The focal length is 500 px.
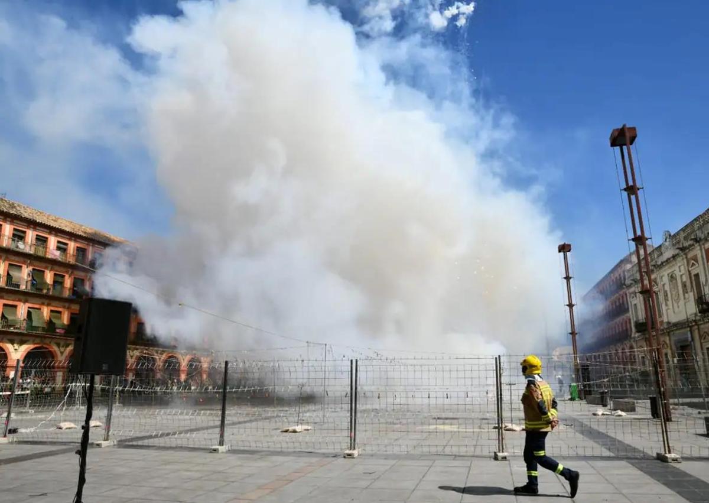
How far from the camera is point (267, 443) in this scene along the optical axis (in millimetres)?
10867

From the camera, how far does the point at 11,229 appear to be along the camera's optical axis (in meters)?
34.9

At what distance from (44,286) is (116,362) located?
37067 millimetres

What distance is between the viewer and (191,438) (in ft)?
38.0

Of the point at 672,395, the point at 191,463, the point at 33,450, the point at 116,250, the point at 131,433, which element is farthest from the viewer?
the point at 116,250

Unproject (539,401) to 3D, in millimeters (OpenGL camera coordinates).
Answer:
(2197, -1786, -5945)

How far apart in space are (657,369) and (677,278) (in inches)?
1182

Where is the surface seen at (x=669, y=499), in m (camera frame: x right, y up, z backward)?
(3.47, -2.73, -5.51)

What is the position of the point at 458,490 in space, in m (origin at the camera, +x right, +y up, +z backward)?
(1.26, -2.89, -6.05)

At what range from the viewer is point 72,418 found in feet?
57.2

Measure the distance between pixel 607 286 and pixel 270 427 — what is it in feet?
185

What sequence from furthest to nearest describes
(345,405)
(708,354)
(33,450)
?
1. (708,354)
2. (345,405)
3. (33,450)

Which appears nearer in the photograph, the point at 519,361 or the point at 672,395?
the point at 519,361

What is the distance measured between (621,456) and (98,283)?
39692mm

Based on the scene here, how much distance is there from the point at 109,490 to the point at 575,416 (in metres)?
16.0

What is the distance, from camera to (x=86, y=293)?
130ft

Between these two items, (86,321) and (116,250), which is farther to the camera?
(116,250)

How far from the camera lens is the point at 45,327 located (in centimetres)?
3556

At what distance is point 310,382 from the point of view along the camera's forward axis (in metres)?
22.7

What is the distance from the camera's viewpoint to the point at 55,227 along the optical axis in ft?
125

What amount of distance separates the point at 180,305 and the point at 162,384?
7696mm

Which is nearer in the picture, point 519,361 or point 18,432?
point 519,361

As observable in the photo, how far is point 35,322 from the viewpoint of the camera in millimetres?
35156
